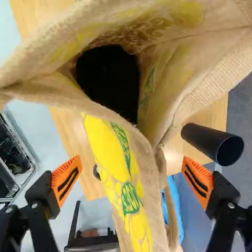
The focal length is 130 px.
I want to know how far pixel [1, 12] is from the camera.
approx. 0.805m
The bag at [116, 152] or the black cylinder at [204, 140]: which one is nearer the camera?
the bag
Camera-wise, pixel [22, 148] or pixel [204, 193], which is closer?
pixel [204, 193]
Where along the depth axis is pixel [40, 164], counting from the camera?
approx. 1.113m
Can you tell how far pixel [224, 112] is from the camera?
approx. 0.476m
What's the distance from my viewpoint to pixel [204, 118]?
approx. 0.467m
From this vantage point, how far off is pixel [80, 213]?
approx. 1.335m
